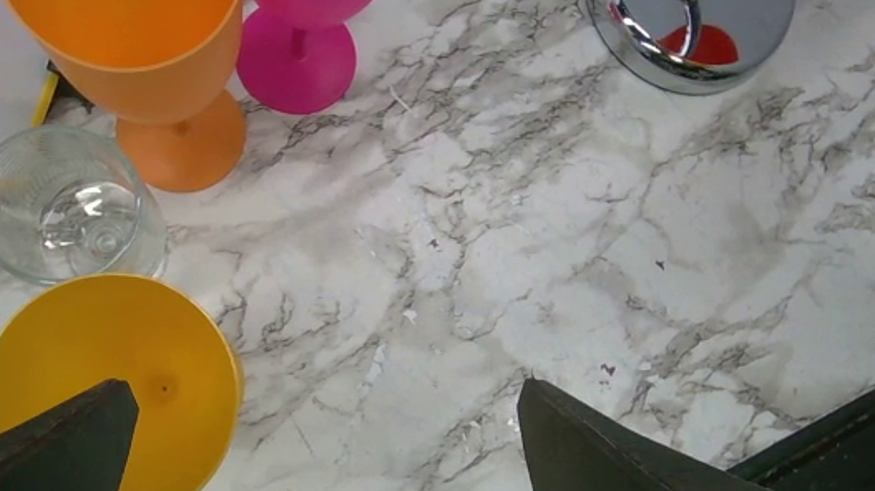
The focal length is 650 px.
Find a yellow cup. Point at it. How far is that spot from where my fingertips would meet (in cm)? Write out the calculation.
Where the fingertips would meet: at (326, 394), depth ≈ 14.9 cm
Yellow cup: at (93, 329), depth ≈ 24.3 cm
Forward = object depth − fingertip depth = 24.3 − 14.9 = 9.4 cm
Right of the fingertips ≈ -9.1 cm
Down from the fingertips ≈ -1.2 cm
Total distance = √(forward² + right² + down²) = √(9.4² + (-9.1)² + (-1.2)²) = 13.1 cm
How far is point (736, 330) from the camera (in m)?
0.429
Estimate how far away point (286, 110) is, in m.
0.398
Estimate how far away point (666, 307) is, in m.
0.424
